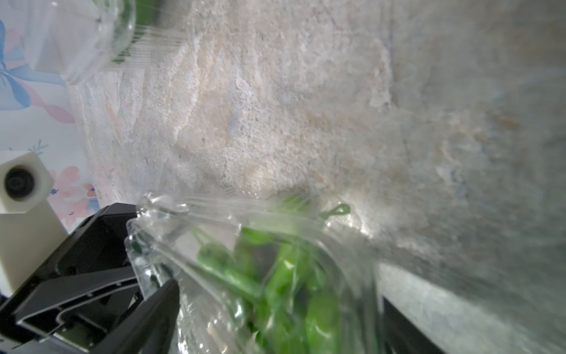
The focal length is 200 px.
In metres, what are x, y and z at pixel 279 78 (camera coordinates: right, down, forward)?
(0.004, -0.052, 0.112)

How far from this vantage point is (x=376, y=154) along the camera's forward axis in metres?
0.094

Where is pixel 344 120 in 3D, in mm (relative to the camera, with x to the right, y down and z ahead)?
(36, -26, 98)

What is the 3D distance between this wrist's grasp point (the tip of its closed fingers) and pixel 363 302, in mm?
41

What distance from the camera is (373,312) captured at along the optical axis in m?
0.085

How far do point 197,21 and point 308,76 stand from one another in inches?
3.63

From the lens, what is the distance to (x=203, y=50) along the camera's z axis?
0.138m

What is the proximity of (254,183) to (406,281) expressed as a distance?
0.103 meters

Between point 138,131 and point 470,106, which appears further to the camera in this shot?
point 138,131

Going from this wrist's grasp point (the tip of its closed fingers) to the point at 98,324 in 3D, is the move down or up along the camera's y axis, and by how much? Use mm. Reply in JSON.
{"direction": "down", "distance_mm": 42}

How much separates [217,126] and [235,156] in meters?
0.025

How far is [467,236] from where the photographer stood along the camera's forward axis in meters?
0.082

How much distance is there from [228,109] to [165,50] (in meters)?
0.080

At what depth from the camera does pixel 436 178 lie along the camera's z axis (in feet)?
0.274

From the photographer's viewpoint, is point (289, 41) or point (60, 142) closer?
point (289, 41)

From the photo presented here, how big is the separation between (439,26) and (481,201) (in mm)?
63

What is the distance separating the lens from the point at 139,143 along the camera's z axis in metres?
0.236

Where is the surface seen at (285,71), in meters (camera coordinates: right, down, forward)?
(0.007, -0.054, 0.109)

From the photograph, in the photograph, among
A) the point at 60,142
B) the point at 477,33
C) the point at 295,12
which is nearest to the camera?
the point at 477,33

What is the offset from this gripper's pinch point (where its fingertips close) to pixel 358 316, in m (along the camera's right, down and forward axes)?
(0.037, 0.006, -0.009)

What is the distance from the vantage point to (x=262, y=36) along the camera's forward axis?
0.111 meters

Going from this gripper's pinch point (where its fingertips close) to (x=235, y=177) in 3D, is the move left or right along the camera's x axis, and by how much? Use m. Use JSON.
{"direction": "left", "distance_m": 0.029}

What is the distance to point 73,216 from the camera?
484mm

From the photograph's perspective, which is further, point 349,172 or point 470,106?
point 349,172

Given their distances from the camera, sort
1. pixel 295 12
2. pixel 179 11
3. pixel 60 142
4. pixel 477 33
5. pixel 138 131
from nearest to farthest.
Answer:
pixel 477 33
pixel 295 12
pixel 179 11
pixel 138 131
pixel 60 142

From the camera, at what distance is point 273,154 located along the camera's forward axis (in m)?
0.129

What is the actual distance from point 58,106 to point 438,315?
63.4 centimetres
